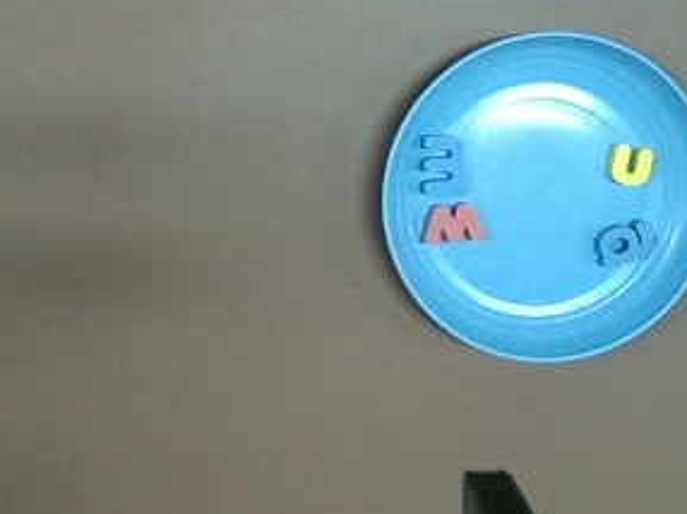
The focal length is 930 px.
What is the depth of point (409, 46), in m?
0.556
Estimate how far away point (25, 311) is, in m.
0.579
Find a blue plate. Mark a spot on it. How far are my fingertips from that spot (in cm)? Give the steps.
Where the fingertips would meet: at (191, 486), depth ≈ 16.4 cm
Blue plate: at (548, 190), depth ≈ 56.1 cm
Forward = object depth - fingertip depth = 56.1 - 16.4 = 39.7 cm
Right of the fingertips ≈ 19.0 cm
Down from the fingertips ≈ -3.4 cm
Distance = √(forward² + right² + down²) = √(39.7² + 19.0² + (-3.4)²) = 44.1 cm
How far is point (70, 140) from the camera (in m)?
0.566
